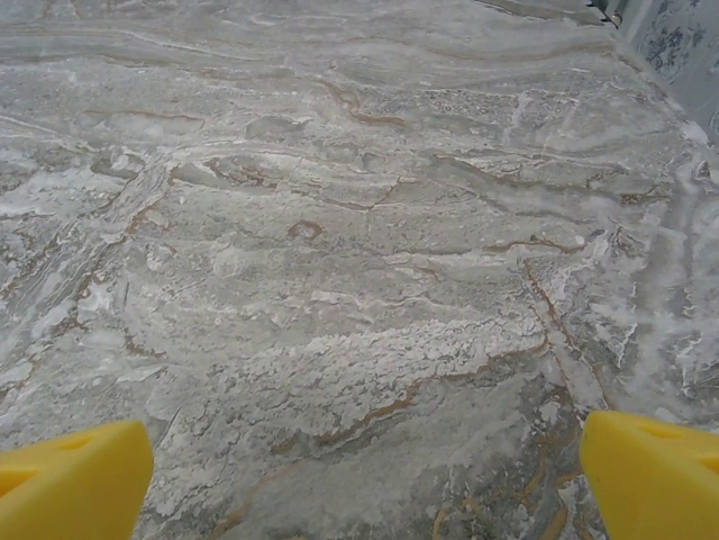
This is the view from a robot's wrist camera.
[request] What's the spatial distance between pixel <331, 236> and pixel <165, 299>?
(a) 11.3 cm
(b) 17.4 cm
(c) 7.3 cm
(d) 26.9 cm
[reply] c
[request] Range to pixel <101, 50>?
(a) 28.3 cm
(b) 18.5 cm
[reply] a
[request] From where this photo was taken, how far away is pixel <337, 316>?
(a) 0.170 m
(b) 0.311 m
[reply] a
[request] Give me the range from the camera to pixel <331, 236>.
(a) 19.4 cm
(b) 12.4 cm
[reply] a
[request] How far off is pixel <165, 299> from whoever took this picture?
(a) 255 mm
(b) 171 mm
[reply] b
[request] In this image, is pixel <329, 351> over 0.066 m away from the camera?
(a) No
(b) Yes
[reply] b
